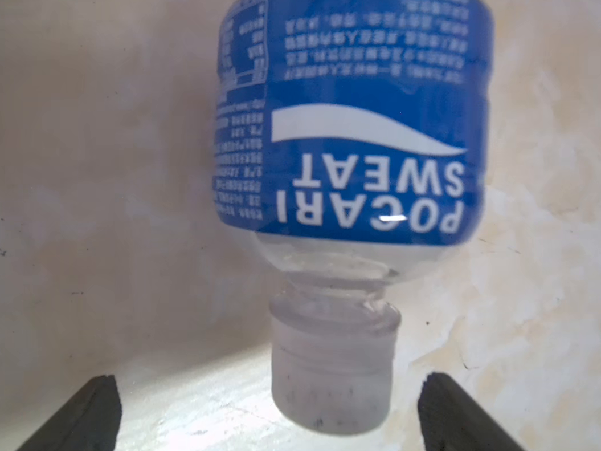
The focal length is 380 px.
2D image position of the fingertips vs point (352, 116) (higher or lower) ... lower
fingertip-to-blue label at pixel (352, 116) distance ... 7 cm
